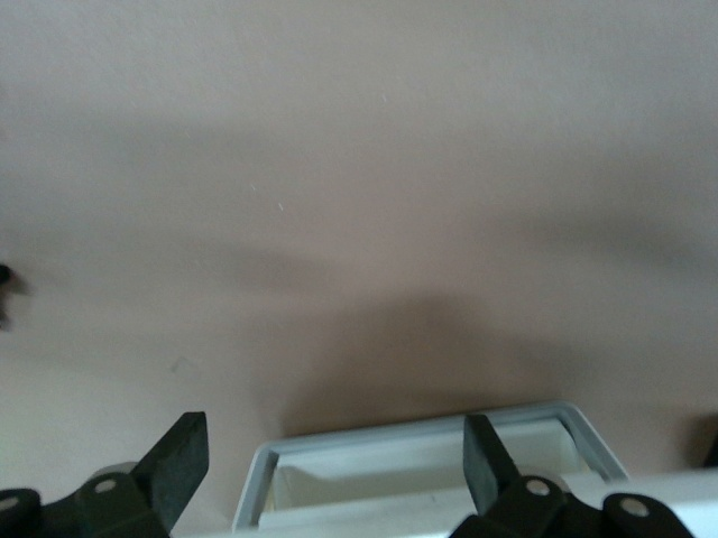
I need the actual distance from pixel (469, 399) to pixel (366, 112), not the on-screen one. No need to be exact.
26 centimeters
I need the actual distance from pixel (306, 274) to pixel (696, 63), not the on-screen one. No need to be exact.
31 centimeters
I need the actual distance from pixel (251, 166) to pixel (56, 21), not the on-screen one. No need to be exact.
16 centimeters
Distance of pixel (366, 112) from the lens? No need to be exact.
31 centimeters
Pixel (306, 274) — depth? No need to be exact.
35 centimeters
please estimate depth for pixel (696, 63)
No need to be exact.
29 centimeters
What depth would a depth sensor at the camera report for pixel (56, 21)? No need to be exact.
30 centimeters
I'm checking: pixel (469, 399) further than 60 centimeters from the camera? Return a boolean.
False
